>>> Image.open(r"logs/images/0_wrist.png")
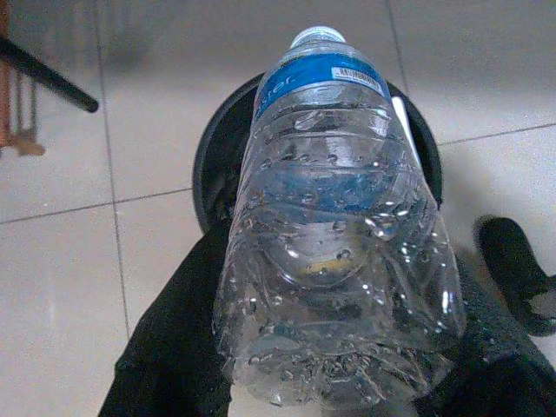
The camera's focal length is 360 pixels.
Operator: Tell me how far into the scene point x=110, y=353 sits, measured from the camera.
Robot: 62.7 cm
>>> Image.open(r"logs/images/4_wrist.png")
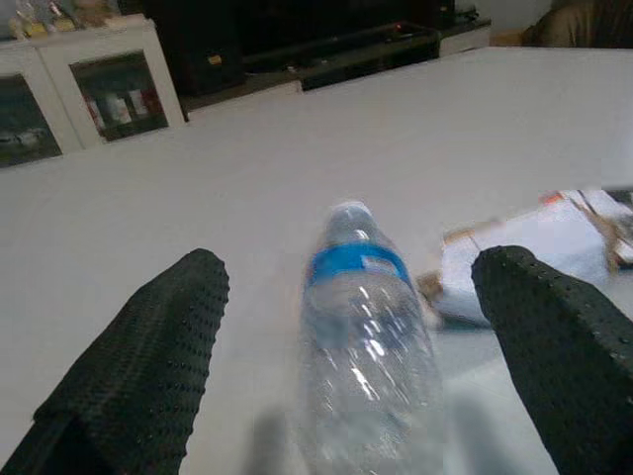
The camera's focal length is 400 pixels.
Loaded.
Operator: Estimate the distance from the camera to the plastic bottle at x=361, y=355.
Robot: 14.5 cm
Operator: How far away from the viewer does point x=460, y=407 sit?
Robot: 17.6 cm
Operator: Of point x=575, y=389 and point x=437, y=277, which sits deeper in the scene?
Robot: point x=437, y=277
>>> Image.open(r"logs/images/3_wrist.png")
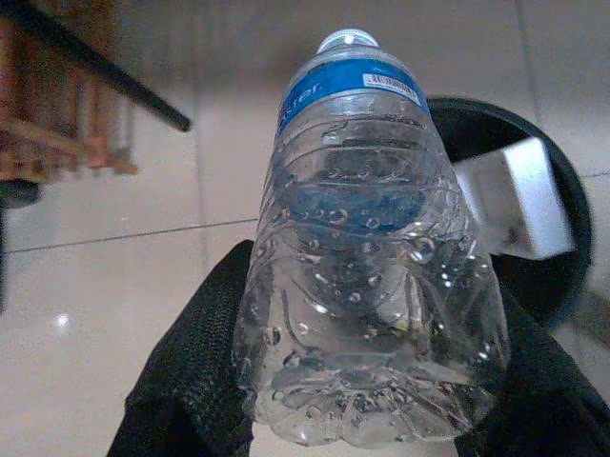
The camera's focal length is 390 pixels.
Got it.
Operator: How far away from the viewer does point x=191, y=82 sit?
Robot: 69.0 cm
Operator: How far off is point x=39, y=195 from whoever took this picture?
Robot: 75.8 cm
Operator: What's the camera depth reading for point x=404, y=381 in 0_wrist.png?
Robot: 6.6 cm
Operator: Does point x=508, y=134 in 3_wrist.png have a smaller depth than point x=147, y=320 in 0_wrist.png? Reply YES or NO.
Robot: NO
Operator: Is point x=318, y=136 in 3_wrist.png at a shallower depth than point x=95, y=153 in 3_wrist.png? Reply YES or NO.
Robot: YES
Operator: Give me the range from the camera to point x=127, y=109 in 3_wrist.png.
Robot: 71.3 cm
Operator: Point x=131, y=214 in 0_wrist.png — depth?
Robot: 63.3 cm
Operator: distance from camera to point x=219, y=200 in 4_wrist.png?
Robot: 39.9 cm
